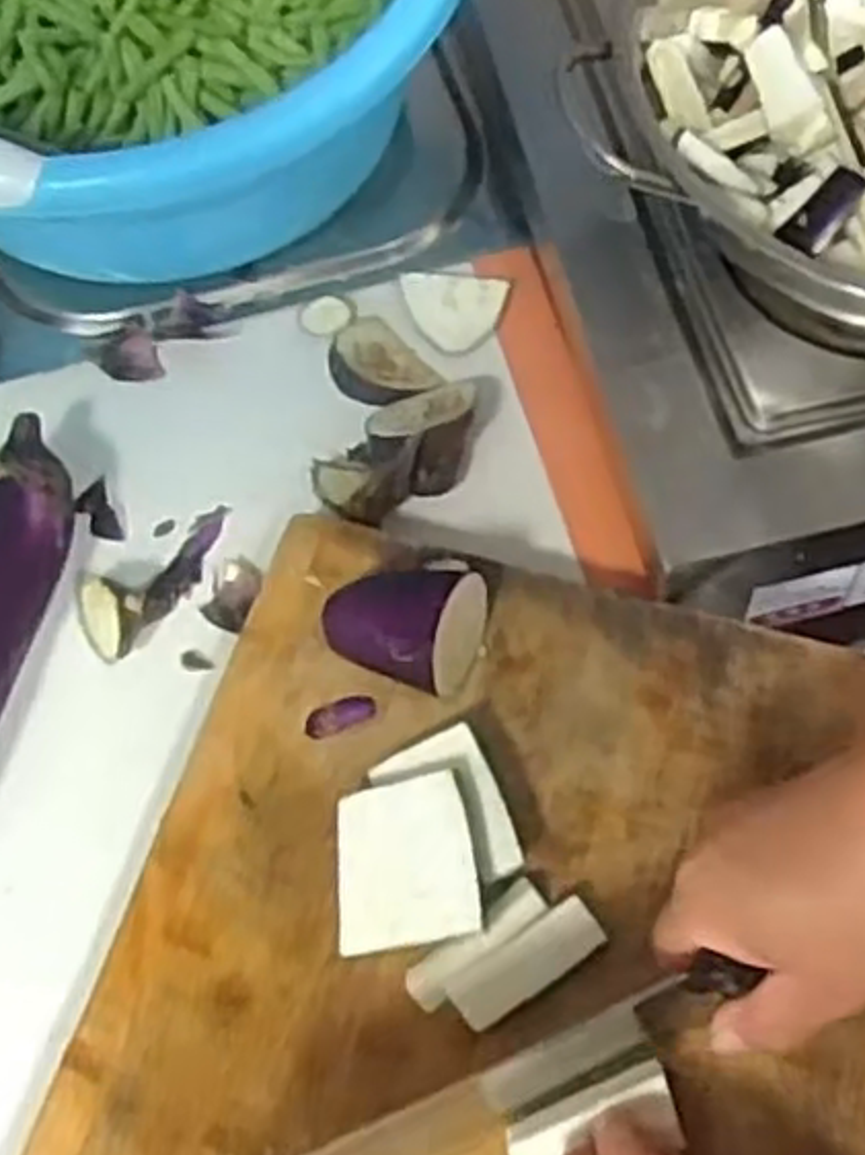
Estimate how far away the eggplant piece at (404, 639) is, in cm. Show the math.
Endpoints: (320, 622), (487, 622)
True size ≈ 7.1 cm
Size in the image = 487 − 320 = 167 px
Focal length ≈ 1320 px
Depth = focal length × true size ÷ size in the image = 1320 × 7.1 ÷ 167 = 56.1 cm
